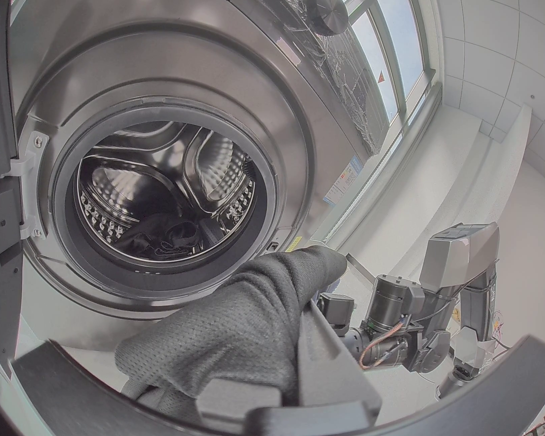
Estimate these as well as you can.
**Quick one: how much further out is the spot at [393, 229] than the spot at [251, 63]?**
about 178.8 centimetres

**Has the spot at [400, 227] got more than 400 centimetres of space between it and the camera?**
no

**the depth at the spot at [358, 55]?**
about 16.9 centimetres

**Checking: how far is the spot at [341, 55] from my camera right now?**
about 15.7 centimetres

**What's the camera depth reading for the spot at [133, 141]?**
about 33.0 centimetres

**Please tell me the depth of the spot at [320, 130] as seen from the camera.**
about 22.9 centimetres

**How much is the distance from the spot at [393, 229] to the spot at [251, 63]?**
about 239.4 centimetres

